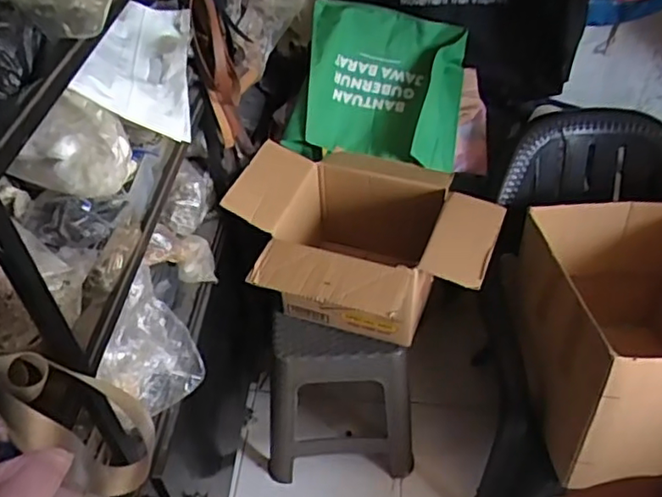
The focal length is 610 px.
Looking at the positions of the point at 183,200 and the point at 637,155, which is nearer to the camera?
the point at 183,200

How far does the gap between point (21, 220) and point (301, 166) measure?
0.641m

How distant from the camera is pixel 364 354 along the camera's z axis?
1.187 metres

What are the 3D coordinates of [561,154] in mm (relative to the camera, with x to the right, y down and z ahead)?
(521, -212, 1379)

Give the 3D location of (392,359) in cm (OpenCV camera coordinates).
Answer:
(12.2, 22.0, 121.5)

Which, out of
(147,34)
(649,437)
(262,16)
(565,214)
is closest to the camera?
(147,34)

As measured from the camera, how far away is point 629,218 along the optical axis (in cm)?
127.5

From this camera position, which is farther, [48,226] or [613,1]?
[613,1]

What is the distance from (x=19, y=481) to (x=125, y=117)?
0.400m

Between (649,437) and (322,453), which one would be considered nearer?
(649,437)

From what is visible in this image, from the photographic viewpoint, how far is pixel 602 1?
134.2 cm

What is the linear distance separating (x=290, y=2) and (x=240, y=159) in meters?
0.302

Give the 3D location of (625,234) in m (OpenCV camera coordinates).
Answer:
(0.620, -0.029, 1.285)

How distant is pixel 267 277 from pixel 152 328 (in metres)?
0.243

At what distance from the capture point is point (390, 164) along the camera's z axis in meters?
1.277

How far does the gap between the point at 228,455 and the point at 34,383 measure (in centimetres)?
99.4

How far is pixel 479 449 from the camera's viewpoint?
1.460 m

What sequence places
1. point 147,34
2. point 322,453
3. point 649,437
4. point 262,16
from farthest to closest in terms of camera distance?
point 322,453, point 262,16, point 649,437, point 147,34

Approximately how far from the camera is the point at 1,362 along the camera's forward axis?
0.593 metres

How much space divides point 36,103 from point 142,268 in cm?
40.9

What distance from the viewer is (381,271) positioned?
1.026m

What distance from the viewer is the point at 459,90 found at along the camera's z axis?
1.528 meters

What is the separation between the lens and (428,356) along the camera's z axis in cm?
167.2
